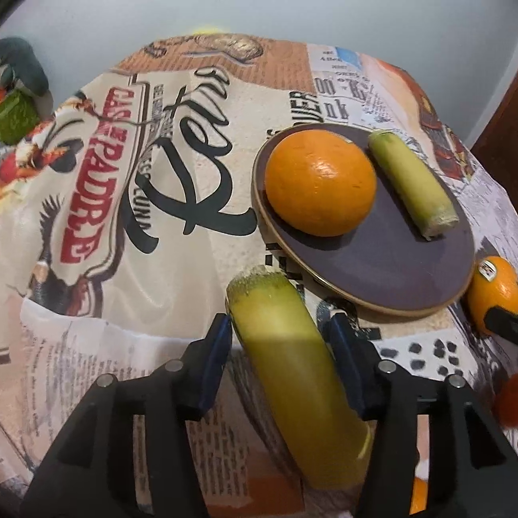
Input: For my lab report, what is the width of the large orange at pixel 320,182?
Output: Just about 2.5 inches.
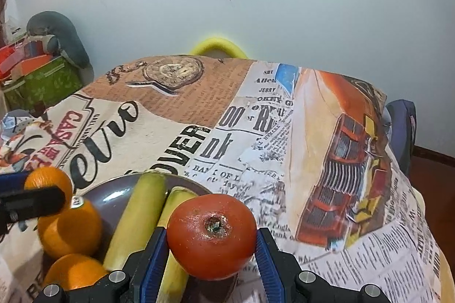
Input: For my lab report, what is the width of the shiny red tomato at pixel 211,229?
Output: Just about 1.8 inches.
